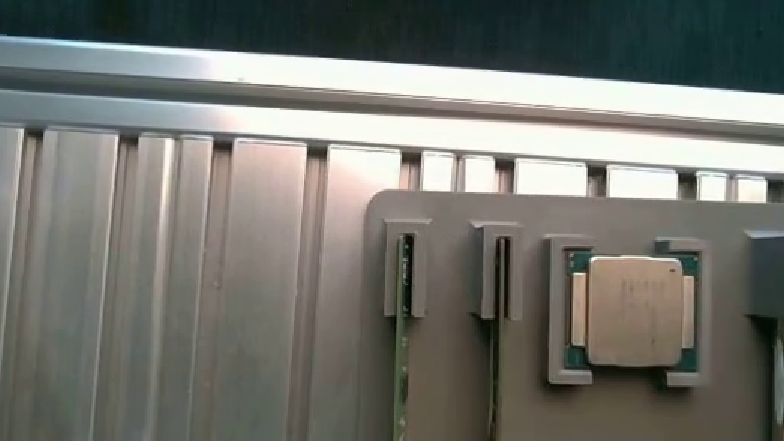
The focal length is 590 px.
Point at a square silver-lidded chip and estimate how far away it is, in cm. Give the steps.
Location: (636, 309)
Edges: (634, 255), (634, 366)
Size in the image = 366 - 255 = 111 px
Actual size ~ 4.3 cm
Depth = focal length * actual size / size in the image = 590 * 4.3 / 111 = 22.9 cm
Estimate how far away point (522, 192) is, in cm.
25.1
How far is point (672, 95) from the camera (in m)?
0.257
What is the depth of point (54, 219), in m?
0.245
